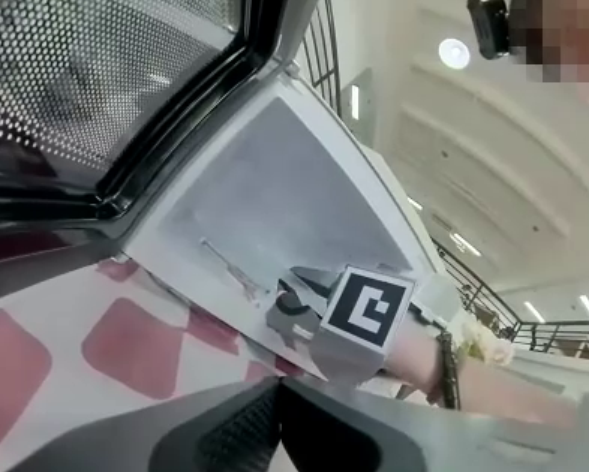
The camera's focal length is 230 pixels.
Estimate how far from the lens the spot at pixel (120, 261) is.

16.9 cm

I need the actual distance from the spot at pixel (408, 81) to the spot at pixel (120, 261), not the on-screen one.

578.7 cm

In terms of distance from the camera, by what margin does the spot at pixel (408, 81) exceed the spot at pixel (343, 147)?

394.2 cm

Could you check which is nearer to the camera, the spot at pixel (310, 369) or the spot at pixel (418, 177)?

the spot at pixel (310, 369)

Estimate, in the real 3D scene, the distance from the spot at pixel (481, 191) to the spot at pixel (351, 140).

608.6 cm

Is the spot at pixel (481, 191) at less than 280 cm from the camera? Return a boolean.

false

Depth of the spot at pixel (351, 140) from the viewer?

23.4 cm

